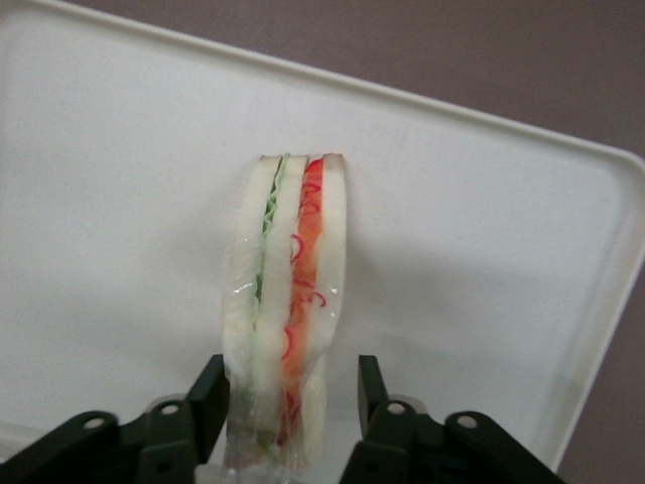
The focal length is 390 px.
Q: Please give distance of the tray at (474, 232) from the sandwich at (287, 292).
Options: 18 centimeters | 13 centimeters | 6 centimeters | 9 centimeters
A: 13 centimeters
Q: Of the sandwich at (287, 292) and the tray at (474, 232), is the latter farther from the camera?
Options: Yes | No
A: Yes
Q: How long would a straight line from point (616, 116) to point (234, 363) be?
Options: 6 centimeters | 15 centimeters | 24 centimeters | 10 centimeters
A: 24 centimeters
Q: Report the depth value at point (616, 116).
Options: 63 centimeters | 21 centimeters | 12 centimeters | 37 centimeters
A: 21 centimeters
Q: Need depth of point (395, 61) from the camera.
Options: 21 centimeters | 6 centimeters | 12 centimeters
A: 21 centimeters
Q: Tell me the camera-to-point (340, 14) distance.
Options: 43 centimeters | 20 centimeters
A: 20 centimeters
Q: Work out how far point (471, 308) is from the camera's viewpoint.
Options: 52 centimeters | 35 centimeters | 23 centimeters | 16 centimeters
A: 23 centimeters
